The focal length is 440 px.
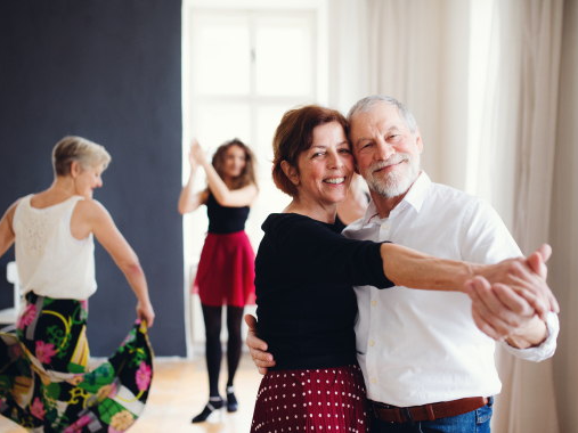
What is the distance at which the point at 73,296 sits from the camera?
2.20m

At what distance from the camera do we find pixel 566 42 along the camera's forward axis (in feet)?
7.37

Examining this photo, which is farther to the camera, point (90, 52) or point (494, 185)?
point (90, 52)

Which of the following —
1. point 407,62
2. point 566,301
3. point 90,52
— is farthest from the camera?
point 90,52

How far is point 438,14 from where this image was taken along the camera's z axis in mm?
3021

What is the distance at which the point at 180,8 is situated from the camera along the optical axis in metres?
4.23

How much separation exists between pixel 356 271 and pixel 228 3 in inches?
175

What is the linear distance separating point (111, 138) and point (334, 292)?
12.2ft

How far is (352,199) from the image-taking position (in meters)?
2.64

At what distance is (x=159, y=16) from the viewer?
423 centimetres

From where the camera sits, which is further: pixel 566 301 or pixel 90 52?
pixel 90 52

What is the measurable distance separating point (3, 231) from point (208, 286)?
129 cm

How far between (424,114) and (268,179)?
2.40 m

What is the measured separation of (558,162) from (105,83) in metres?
3.88

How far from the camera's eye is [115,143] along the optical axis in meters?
4.26

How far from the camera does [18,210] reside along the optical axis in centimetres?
226

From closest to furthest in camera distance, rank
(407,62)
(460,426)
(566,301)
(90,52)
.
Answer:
1. (460,426)
2. (566,301)
3. (407,62)
4. (90,52)

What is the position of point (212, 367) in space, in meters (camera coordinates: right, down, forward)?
(-0.53, 1.06, 3.07)

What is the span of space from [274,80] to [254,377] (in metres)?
3.16

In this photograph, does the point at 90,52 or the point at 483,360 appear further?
the point at 90,52

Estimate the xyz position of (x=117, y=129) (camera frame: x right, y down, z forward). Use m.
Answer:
(-1.67, -0.85, 4.26)

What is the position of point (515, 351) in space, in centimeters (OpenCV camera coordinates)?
(50, 30, 96)

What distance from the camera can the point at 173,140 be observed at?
14.0 feet
